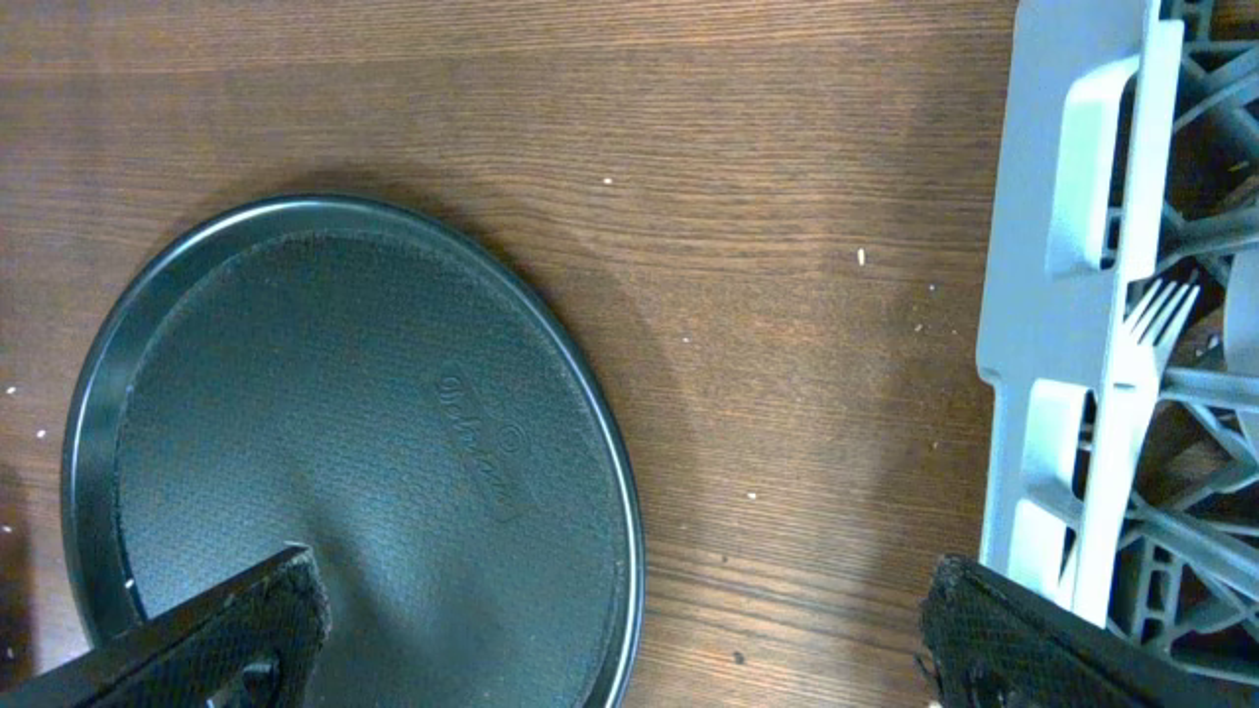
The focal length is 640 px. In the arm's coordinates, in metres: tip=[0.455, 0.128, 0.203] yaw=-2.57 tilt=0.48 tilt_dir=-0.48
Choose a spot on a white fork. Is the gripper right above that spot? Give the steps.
White fork: pixel (1138, 390)
Where the gripper would land: (740, 422)
Offset right in the picture ≈ 0.112 m
Offset up in the picture ≈ 0.025 m
Picture right, in the arm's axes = (cos(yaw), sin(yaw)) = (cos(-2.57), sin(-2.57)) = (-0.841, -0.541)
Picture up, in the arm's axes = (-sin(yaw), cos(yaw)) = (0.541, -0.841)
Move = offset right × picture right + offset up × picture up = 0.112 × (-0.841, -0.541) + 0.025 × (0.541, -0.841) = (-0.081, -0.082) m
Target = tip + move = (0.455, 0.128) + (-0.081, -0.082) = (0.374, 0.046) m
Distance to move = √((-0.081)² + (-0.082)²) = 0.115 m
Lined up (within 0.02 m)? 0.115 ≥ 0.02, so no
